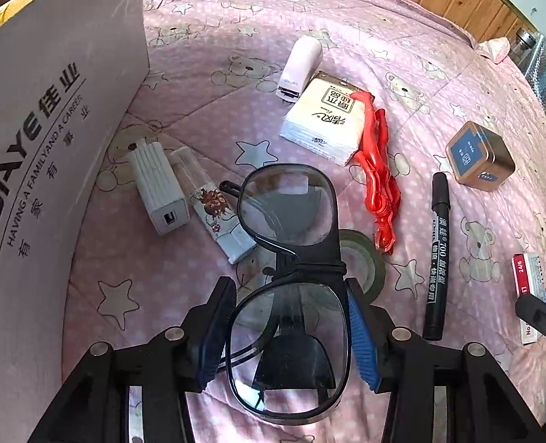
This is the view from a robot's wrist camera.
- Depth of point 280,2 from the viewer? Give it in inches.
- Close to 12.7 inches.
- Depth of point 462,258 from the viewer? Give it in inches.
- Close to 6.6 inches.
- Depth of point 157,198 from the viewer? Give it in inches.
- Close to 5.1 inches.
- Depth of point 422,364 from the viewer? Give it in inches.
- Close to 2.3 inches.
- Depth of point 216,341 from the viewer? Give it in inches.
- Close to 3.4 inches.
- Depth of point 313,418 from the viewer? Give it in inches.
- Close to 3.2 inches.
